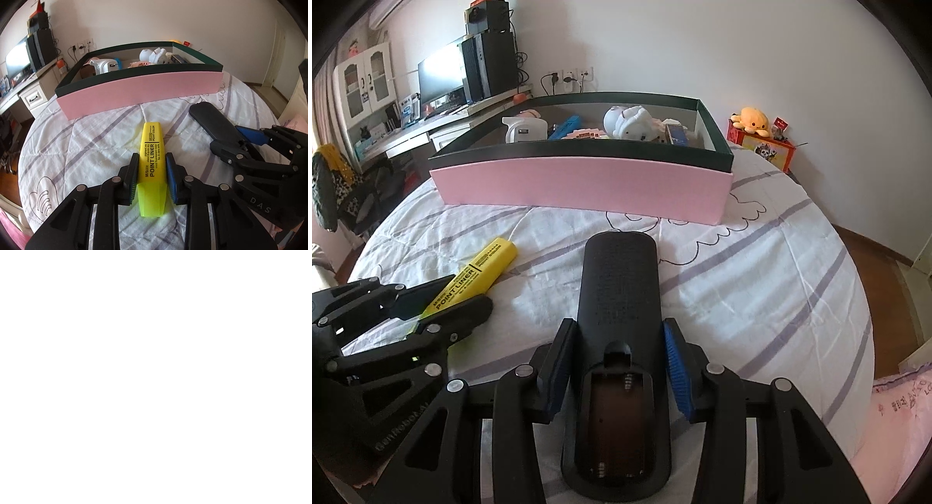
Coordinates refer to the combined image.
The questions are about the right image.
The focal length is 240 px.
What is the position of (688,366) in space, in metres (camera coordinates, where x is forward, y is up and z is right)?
(0.078, -0.036, 0.026)

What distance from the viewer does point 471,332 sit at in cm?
11.3

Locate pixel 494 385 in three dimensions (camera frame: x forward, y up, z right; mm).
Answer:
(71, -43, -44)

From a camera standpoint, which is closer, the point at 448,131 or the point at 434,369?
the point at 434,369

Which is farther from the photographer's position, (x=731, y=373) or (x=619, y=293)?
(x=619, y=293)

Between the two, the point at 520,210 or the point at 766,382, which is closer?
the point at 766,382

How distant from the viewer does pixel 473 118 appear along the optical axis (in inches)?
27.79

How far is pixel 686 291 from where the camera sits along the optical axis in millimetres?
129

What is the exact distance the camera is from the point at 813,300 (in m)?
0.118

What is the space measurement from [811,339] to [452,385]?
176mm

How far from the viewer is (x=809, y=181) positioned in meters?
1.042

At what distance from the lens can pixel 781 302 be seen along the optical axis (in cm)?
11.9

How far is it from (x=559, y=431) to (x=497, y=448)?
0.158 ft

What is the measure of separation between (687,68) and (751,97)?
0.347m

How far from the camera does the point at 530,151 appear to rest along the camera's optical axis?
0.499 feet

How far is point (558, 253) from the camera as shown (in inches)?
5.95

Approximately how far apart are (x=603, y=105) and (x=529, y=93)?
1.113 metres

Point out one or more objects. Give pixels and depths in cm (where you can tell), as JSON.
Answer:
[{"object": "desk", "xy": [412, 134]}, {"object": "black remote", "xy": [619, 287], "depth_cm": 12.1}, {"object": "pink box", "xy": [583, 186], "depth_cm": 16.6}]
